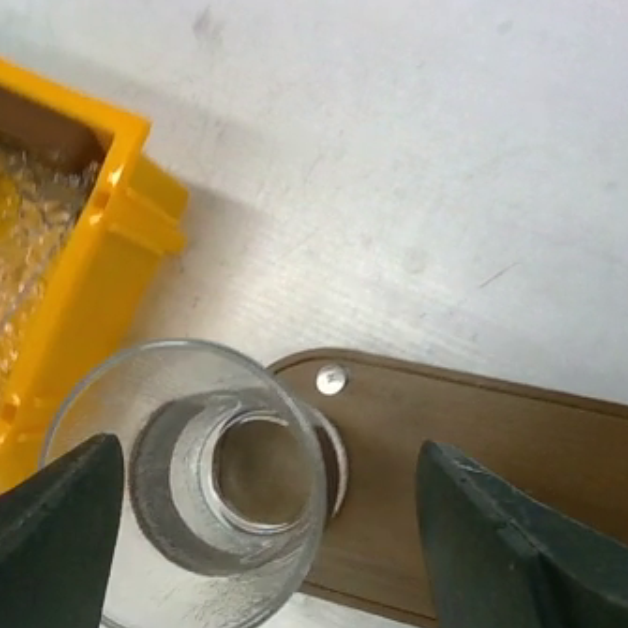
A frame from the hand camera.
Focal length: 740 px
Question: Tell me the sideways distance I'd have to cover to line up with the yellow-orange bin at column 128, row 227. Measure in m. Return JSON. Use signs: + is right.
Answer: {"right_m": -0.057}

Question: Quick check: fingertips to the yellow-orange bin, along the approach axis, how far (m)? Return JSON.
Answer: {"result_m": 0.148}

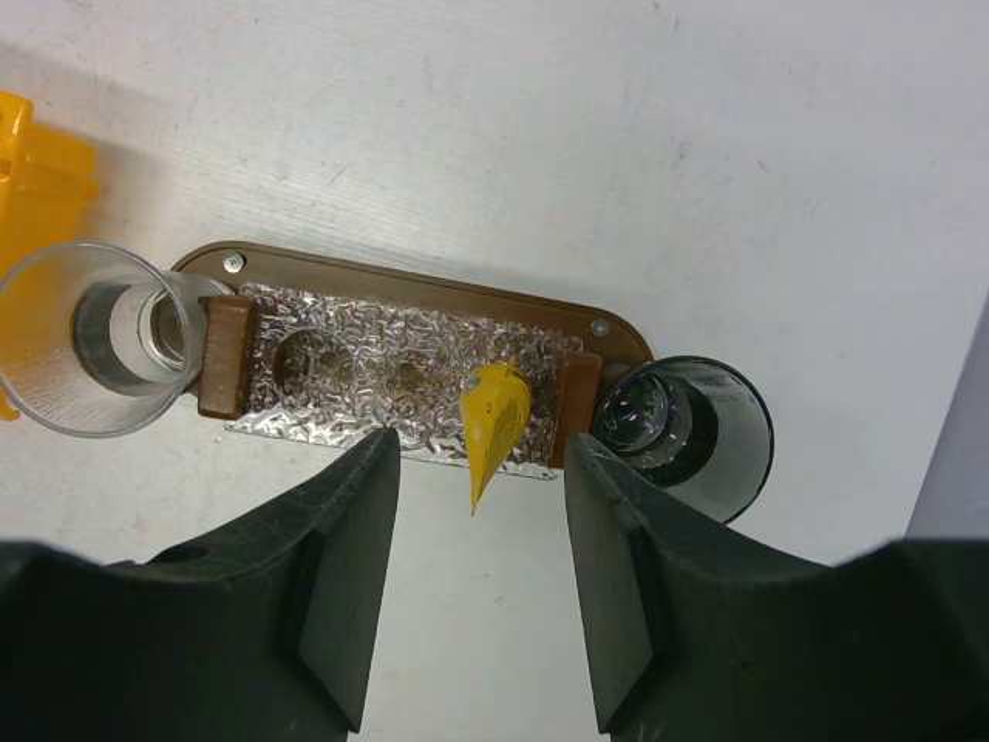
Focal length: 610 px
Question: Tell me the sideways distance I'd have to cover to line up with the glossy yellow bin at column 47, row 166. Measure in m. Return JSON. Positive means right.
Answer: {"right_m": -0.231}

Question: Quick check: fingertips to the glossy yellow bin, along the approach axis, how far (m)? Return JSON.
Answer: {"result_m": 0.203}

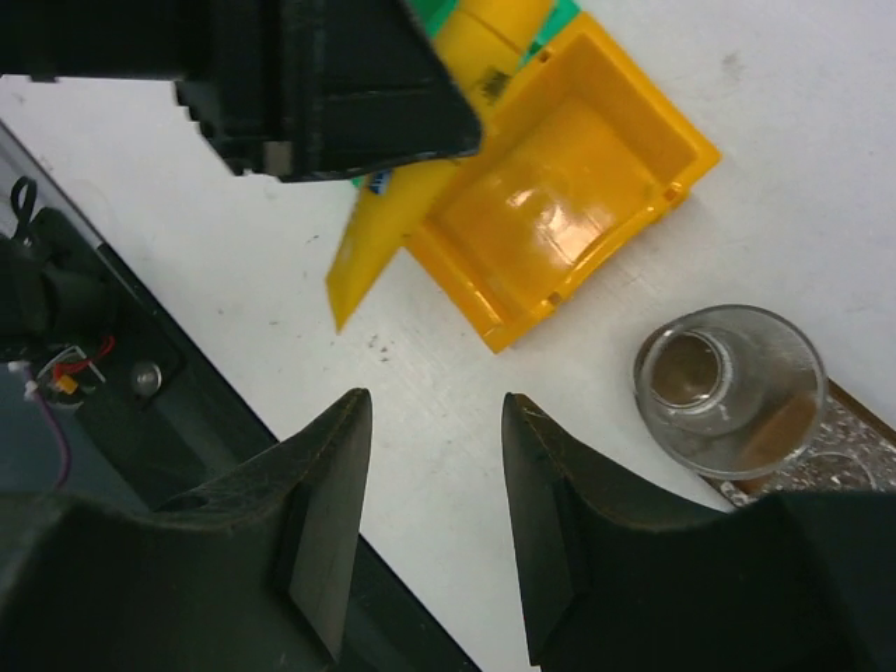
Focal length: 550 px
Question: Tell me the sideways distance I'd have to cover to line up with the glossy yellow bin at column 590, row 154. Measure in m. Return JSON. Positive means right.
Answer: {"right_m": 0.107}

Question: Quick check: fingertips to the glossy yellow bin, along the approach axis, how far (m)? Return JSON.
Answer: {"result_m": 0.270}

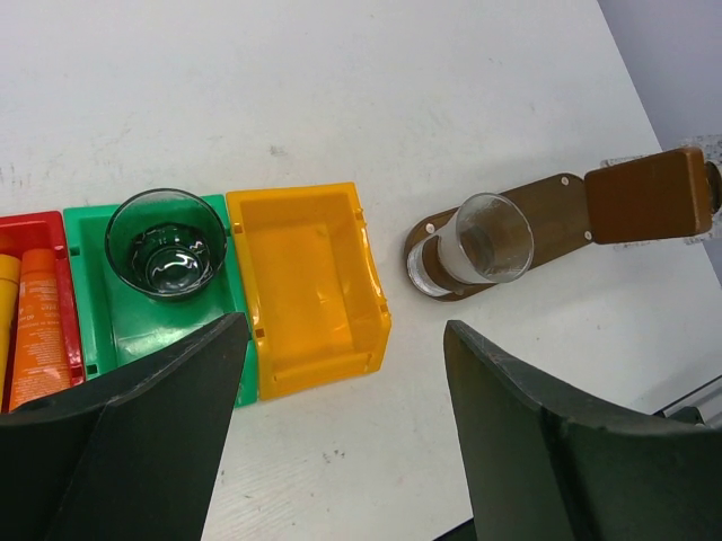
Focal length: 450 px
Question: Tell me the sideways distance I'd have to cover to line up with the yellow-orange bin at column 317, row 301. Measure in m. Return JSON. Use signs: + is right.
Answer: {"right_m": -0.040}

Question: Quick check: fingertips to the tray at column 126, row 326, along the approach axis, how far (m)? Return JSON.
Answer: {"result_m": 0.130}

